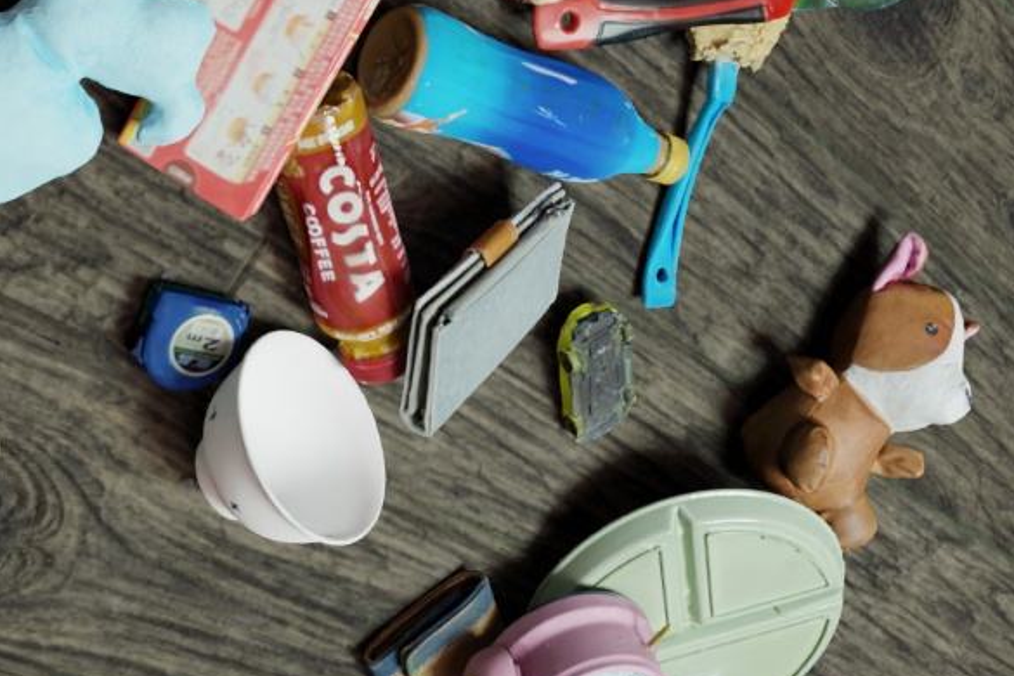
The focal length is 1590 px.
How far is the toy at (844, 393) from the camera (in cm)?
110.3
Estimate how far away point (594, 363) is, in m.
0.983
